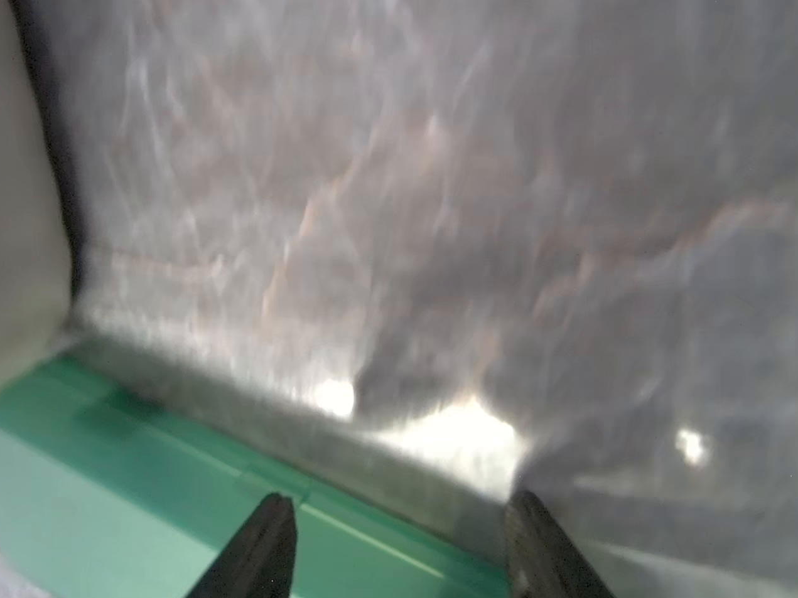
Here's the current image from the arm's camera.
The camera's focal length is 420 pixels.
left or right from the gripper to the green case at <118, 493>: left
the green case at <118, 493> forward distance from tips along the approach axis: 0.010 m
